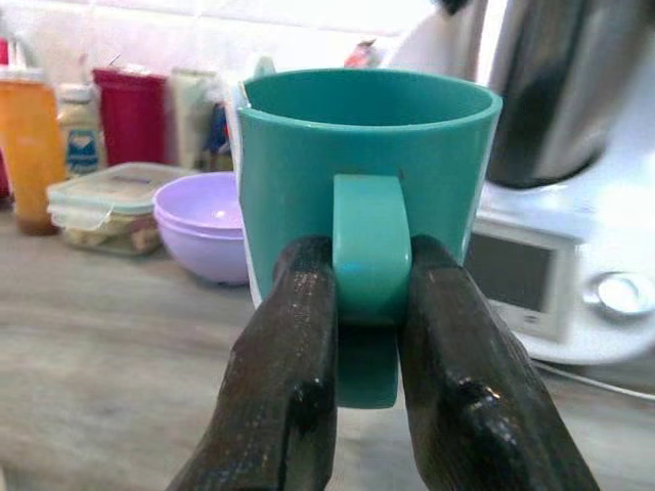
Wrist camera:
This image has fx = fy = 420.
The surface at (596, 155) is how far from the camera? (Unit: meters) 0.346 m
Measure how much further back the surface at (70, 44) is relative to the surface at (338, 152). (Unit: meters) 0.600 m
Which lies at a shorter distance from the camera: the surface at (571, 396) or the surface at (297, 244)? the surface at (297, 244)
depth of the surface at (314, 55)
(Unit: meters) 0.611 m
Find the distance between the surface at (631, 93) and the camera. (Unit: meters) 0.344 m
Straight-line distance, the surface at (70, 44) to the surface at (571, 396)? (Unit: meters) 0.849 m
